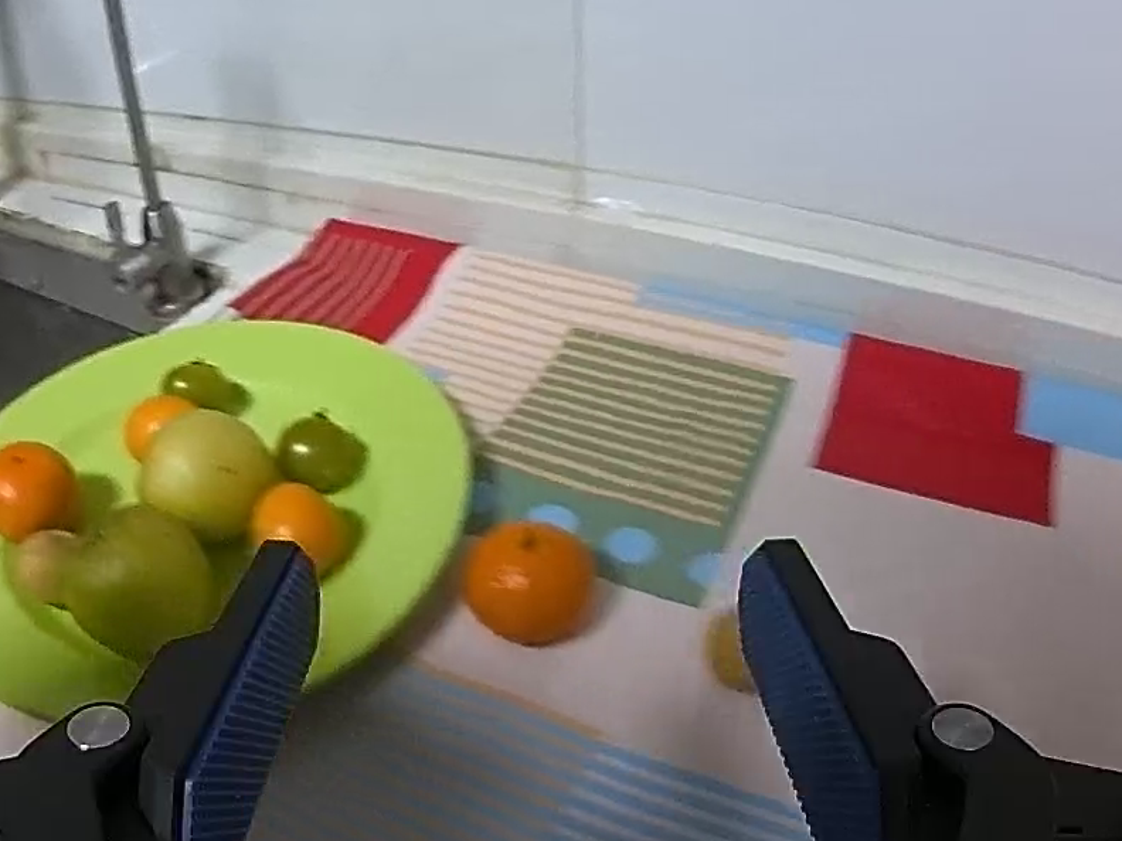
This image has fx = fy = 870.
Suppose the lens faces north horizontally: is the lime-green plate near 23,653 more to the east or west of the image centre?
West
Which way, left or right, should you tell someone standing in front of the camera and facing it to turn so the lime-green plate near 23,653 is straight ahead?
Right
